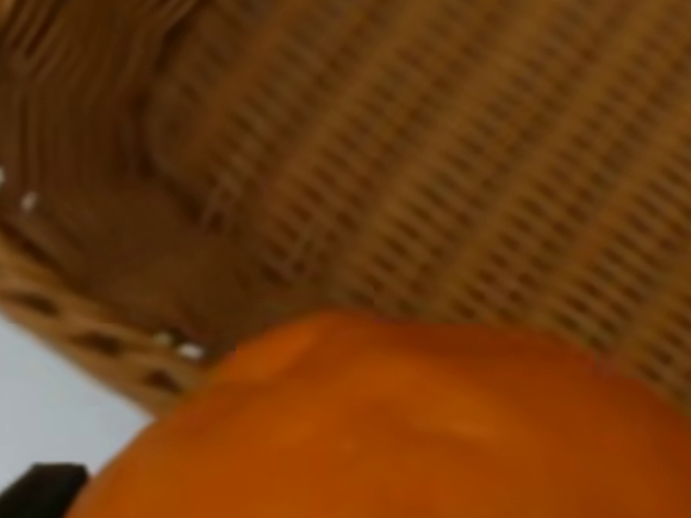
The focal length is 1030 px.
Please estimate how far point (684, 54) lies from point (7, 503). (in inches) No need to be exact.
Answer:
approximately 10 inches
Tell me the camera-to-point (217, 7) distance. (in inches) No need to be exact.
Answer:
approximately 11 inches
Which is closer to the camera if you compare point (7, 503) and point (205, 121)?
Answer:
point (7, 503)
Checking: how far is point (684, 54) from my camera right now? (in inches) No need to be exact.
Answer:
approximately 12 inches
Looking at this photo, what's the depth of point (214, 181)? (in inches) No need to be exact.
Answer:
approximately 11 inches
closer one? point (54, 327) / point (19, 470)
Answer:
point (54, 327)
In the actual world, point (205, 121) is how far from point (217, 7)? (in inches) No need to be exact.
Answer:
approximately 1 inch
